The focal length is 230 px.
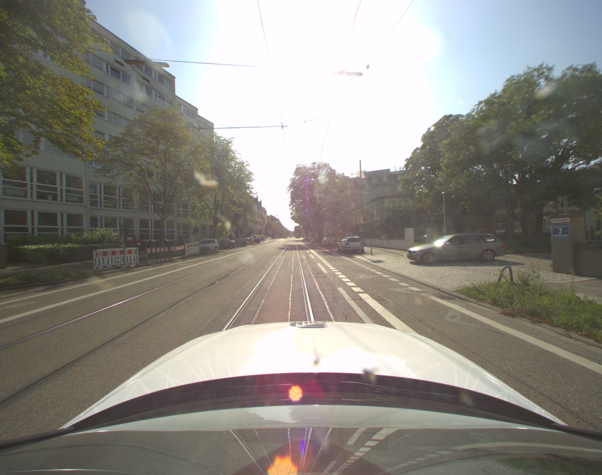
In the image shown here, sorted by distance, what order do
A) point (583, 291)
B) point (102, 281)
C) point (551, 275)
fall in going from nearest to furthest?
point (583, 291)
point (551, 275)
point (102, 281)

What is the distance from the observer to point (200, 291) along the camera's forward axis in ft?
20.8

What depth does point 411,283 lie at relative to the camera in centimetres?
747

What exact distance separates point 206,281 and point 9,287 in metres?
6.06

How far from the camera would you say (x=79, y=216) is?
76.5 ft

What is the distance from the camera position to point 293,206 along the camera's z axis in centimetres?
4779

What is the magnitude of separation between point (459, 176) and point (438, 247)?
11604 millimetres

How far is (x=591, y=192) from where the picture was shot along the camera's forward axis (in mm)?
14524

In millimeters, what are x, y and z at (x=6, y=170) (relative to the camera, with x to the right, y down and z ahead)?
(-12591, -2745, 9487)

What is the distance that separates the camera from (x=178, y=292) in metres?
6.27

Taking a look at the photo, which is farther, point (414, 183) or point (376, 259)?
point (414, 183)

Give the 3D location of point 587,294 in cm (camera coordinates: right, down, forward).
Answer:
(592, 121, 472)

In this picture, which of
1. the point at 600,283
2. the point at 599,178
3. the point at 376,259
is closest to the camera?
the point at 600,283

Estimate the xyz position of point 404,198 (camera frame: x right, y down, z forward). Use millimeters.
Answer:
(16547, -6243, 37419)

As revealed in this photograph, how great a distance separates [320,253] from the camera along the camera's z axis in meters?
18.8

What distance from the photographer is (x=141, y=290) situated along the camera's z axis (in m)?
6.62

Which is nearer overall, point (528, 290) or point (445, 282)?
point (528, 290)

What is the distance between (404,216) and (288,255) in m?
20.1

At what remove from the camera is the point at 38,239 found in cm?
1800

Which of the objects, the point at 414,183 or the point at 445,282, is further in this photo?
the point at 414,183

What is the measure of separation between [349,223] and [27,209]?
61804mm

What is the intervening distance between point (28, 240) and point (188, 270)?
17566 millimetres

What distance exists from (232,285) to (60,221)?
83.2 feet
